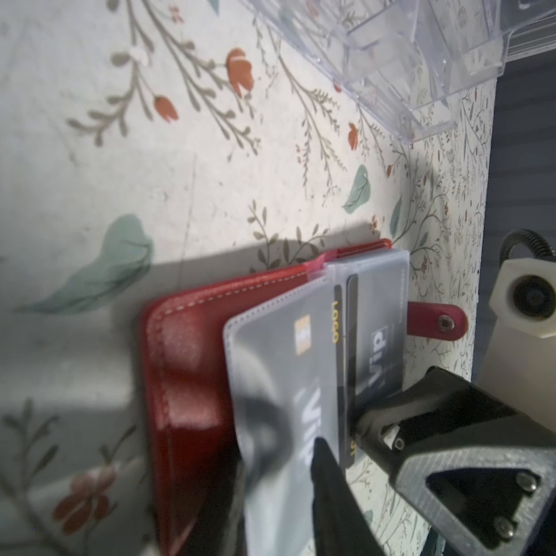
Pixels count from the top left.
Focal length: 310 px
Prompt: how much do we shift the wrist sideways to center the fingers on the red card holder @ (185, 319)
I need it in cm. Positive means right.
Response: -2.3

